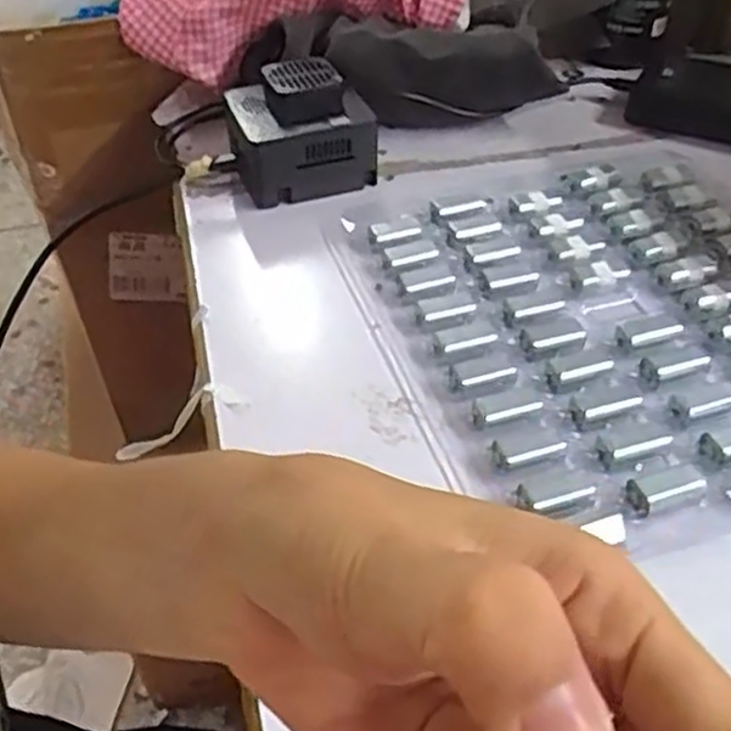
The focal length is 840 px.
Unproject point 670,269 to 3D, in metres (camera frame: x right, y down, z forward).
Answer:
(0.156, -0.049, 0.434)

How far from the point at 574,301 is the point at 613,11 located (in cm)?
29.8

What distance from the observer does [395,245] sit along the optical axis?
45.0 cm

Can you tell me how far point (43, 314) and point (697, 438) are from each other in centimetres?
142.6

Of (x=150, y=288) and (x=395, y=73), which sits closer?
(x=395, y=73)

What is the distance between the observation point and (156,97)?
57.8 centimetres

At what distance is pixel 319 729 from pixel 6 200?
71.28 inches

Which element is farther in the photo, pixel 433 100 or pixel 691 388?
pixel 433 100

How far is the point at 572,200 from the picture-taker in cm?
48.9

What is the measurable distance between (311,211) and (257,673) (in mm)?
354

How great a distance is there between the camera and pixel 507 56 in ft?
1.68

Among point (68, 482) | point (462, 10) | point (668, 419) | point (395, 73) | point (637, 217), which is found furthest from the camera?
point (462, 10)

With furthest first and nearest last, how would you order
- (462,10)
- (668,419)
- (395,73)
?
1. (462,10)
2. (395,73)
3. (668,419)

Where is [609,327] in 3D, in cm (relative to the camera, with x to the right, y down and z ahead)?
(11.8, -1.8, 40.8)

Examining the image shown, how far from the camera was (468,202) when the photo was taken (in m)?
0.48

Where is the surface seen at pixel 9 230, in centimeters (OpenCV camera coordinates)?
(-73.6, -27.9, 171.7)

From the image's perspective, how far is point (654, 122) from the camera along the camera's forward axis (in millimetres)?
565

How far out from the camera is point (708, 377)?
38.0 cm

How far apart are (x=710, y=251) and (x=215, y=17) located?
0.33 meters

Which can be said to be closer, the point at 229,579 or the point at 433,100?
the point at 229,579

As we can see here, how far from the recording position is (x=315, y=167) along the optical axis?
485 millimetres

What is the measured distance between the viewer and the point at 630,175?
1.645 feet

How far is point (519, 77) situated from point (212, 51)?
20.1 cm
